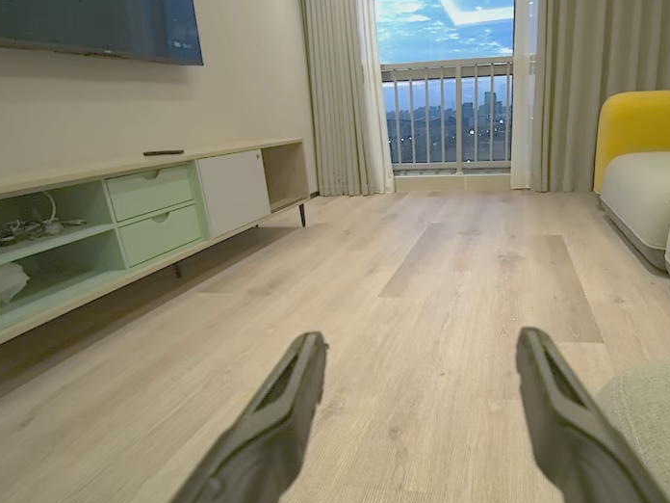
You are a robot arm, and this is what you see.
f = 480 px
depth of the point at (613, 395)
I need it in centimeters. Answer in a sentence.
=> Measured from the camera, the point at (613, 395) is 44.9 centimeters away.
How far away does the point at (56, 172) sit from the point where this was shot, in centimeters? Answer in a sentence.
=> Seen from the camera, the point at (56, 172) lies at a depth of 153.8 centimeters.
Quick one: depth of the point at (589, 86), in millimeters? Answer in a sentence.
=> Along the camera's viewing axis, the point at (589, 86) is 3150 millimeters out.
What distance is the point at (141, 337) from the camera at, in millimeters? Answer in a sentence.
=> Relative to the camera, the point at (141, 337) sits at a depth of 1587 millimeters.
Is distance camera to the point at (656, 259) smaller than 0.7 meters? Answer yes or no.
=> No.
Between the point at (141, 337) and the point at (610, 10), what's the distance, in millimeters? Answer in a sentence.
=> Taking depth into account, the point at (141, 337) and the point at (610, 10) are 3376 millimeters apart.
